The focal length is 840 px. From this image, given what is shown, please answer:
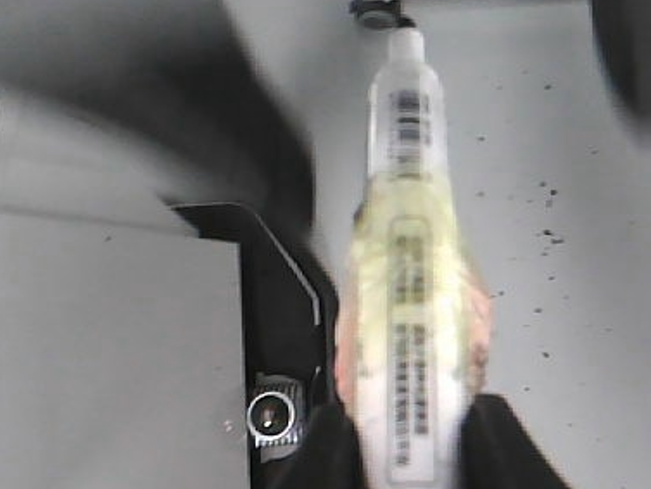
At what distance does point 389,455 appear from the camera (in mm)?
102

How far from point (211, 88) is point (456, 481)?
7.3 centimetres

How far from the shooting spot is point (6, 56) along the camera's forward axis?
10.9cm

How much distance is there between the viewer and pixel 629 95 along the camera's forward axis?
0.460 ft

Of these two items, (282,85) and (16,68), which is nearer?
(16,68)

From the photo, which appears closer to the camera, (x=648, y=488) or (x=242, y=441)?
(x=242, y=441)

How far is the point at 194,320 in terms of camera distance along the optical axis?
81.7 cm

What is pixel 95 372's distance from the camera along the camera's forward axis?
26.31 inches

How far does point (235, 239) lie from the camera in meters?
0.973

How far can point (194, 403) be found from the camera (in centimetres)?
79.5

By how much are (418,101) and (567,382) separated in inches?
36.81

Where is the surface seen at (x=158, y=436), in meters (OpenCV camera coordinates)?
(-0.139, 0.161, 0.733)

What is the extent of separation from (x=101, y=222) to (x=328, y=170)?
45.4cm

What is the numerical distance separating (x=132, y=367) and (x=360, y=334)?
0.623 m

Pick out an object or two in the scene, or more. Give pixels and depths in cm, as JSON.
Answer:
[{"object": "marker", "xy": [406, 273], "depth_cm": 11.9}]

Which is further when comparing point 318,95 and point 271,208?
point 318,95

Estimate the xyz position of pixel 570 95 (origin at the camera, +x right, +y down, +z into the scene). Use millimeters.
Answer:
(324, -197, 1092)

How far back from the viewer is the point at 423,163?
0.136m
